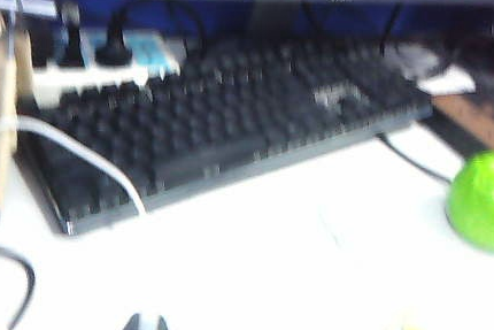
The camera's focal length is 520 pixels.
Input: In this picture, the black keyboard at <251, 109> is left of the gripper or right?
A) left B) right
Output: B
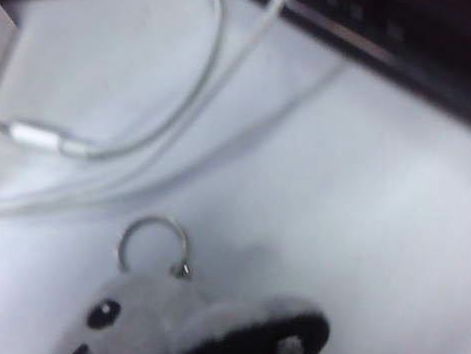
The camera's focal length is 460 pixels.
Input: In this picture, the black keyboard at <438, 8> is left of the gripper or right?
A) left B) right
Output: B
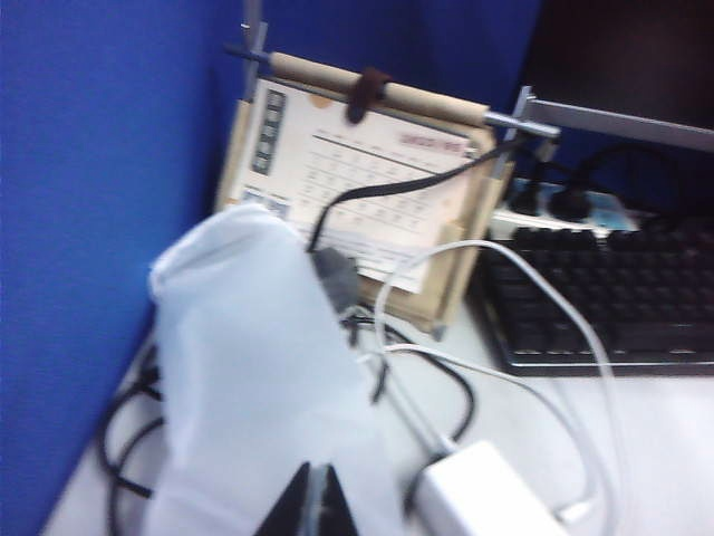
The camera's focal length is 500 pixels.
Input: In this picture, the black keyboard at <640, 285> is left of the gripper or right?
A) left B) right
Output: B
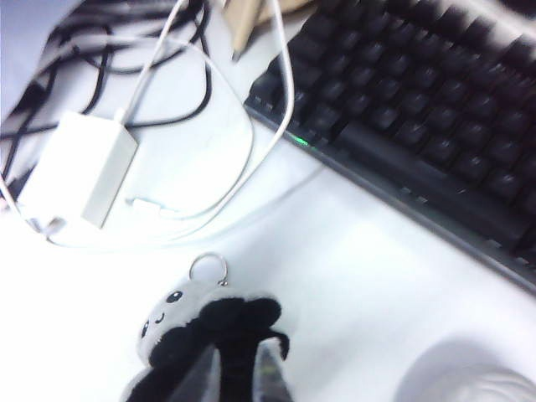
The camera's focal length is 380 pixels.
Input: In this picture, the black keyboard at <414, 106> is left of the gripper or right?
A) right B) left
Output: A
